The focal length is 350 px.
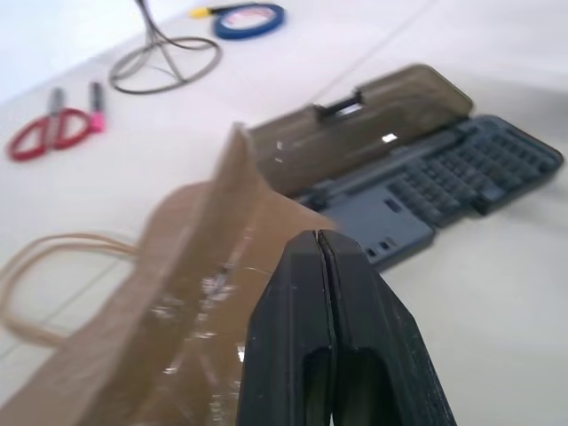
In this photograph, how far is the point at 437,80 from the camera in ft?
1.12

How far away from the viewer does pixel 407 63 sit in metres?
0.40

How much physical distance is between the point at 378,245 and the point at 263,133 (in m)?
0.16

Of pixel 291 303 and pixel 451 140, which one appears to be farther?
pixel 451 140

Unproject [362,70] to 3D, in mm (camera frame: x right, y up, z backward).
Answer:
(92, 169, -406)

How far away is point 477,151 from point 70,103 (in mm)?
489

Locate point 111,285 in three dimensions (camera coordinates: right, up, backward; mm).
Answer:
(-126, -51, -256)

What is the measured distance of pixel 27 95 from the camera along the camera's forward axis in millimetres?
508

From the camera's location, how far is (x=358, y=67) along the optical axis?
1.344 feet

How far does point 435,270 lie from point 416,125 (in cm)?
15.0

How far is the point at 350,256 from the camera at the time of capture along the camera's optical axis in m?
0.07

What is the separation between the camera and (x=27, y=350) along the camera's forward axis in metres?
0.23

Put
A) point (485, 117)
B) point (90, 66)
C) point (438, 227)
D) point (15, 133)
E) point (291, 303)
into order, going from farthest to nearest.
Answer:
point (90, 66)
point (15, 133)
point (485, 117)
point (438, 227)
point (291, 303)

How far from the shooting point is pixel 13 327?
0.24m

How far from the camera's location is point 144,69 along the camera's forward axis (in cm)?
50.0

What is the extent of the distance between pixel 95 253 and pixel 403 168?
0.823 feet

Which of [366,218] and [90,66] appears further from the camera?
[90,66]

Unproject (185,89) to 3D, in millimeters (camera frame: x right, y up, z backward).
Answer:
(-123, 160, -440)

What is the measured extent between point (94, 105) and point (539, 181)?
473 mm

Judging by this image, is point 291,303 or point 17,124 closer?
point 291,303

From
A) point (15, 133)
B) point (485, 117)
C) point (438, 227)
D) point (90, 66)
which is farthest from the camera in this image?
point (90, 66)

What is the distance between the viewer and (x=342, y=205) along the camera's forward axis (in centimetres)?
25.5

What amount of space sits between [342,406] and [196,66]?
1.633ft
